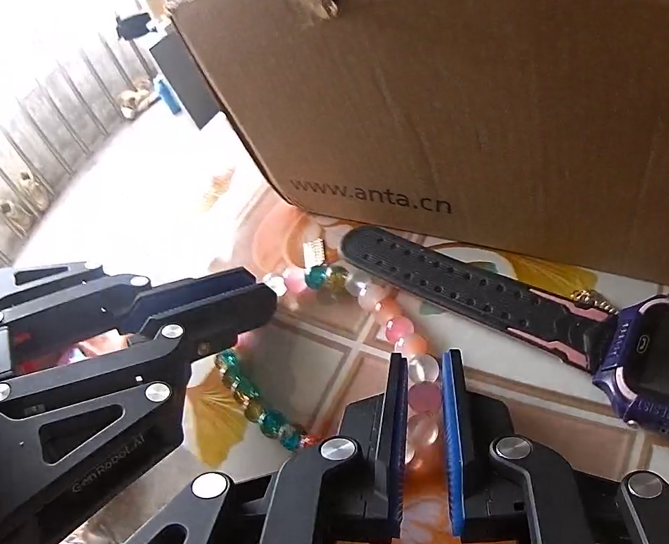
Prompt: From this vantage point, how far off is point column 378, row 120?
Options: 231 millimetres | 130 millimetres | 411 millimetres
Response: 130 millimetres

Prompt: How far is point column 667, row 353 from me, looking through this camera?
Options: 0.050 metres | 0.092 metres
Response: 0.092 metres

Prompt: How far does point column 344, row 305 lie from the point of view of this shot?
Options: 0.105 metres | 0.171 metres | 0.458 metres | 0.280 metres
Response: 0.171 metres

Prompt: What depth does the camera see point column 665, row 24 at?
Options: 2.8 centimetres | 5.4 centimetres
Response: 5.4 centimetres

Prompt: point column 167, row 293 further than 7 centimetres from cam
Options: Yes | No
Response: Yes

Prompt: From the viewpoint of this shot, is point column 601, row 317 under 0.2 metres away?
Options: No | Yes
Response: Yes

